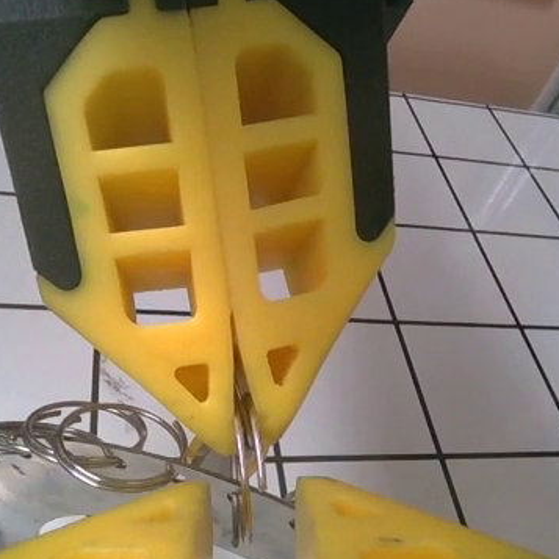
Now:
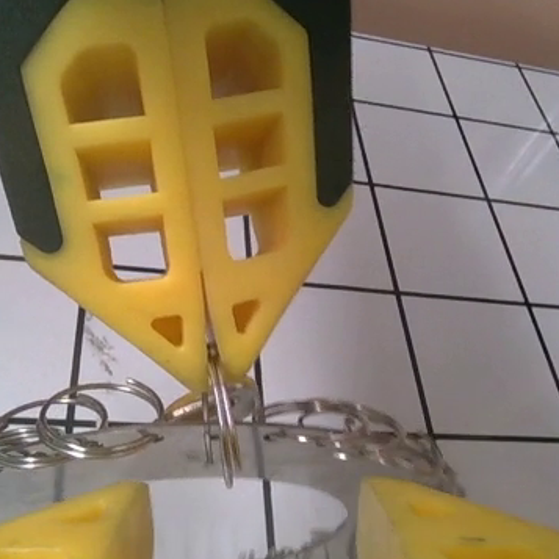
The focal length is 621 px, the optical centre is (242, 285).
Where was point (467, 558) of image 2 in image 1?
on the gripper
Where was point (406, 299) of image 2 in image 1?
[404, 328]
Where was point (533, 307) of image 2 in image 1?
[525, 329]
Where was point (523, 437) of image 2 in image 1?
[528, 453]
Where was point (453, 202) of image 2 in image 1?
[440, 235]
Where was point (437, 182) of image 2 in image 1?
[423, 217]
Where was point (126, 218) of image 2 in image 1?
moved
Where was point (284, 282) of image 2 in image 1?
moved
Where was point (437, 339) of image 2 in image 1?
[437, 363]
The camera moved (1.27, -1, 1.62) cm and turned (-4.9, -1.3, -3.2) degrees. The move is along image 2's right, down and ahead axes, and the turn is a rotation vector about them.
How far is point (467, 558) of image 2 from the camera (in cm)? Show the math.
Match in image 1: it moves with the camera, so can't triangulate
Estimated depth ≈ 7.0 cm
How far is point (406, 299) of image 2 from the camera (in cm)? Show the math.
Match in image 1: (404, 328)
Lens distortion: small
With the camera's turn undone = (404, 328) rotated by (4.9, 1.3, 3.2) degrees = (417, 284)
Parallax in y = 284 - 299 = -15 px
Pixels from centre = 284 - 285 = -1 px
Depth = (focal length · move down - pixels from centre · move ahead) / parallax = (621 · (-1) - (-1) · 1.62) / (-15) = (-621 - (-1.62)) / (-15) = -619.38 / (-15) = 41.3 cm
